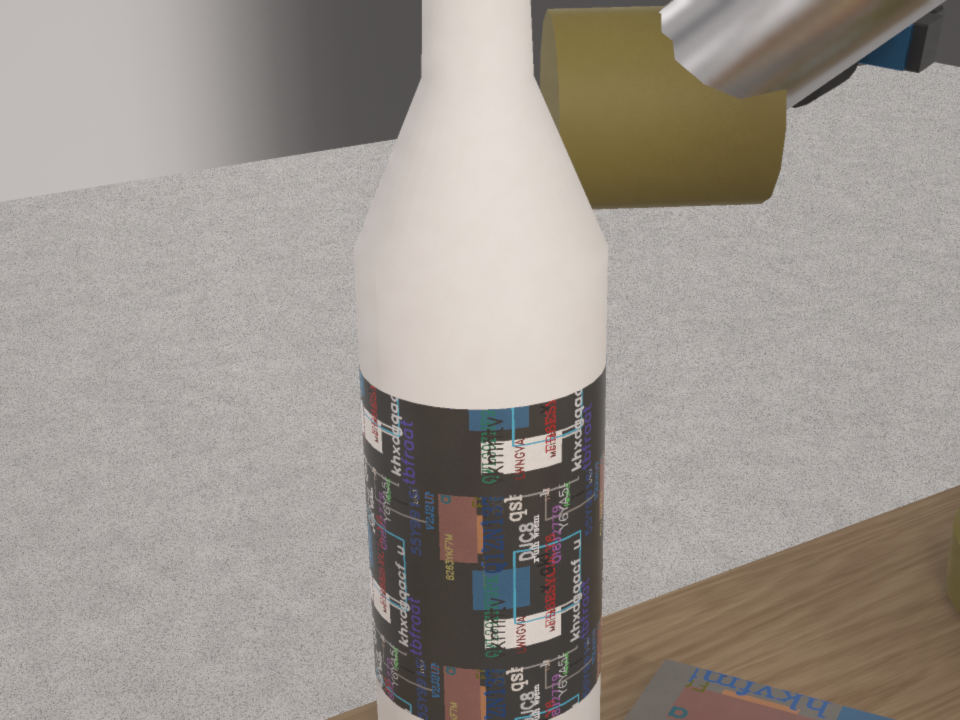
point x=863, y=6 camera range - 53.1 centimetres
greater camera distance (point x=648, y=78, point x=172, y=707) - Point x=172, y=707
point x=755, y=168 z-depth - 56.8 centimetres
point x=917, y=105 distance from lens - 544.6 centimetres
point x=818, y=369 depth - 308.2 centimetres
